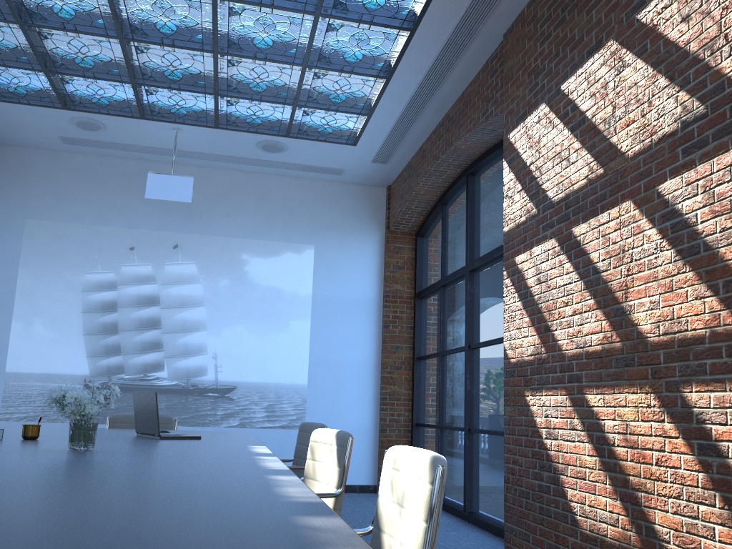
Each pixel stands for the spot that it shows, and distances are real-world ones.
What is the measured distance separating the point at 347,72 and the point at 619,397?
3831 mm

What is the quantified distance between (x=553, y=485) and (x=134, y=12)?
4594mm

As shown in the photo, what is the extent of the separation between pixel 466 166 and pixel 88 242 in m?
4.56

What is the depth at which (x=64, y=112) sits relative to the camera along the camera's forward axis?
6680 millimetres

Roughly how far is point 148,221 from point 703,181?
21.6 ft

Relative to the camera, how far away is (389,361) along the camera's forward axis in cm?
812

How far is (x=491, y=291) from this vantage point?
6.10 m

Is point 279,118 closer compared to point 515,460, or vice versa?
point 515,460

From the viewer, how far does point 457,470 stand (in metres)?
6.63

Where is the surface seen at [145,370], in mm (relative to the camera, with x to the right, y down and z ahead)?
(-2629, 845, 7550)

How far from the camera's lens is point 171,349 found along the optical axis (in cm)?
766

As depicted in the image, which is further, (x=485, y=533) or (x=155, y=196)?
(x=155, y=196)

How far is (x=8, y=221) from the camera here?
748cm

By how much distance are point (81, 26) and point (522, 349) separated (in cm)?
432

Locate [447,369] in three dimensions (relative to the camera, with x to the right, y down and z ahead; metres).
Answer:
(0.92, 0.78, 7.16)

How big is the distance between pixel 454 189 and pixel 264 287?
267 cm

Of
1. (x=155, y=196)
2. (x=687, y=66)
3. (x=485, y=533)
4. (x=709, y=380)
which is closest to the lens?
(x=709, y=380)

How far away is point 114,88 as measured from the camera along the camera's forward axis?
6.15m

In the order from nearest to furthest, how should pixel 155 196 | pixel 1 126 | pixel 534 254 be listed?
pixel 534 254 → pixel 155 196 → pixel 1 126

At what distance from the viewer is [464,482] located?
626cm

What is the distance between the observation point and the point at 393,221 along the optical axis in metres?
8.20

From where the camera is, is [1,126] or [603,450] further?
[1,126]

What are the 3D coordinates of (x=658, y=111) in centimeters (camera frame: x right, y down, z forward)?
(142, -92, 309)
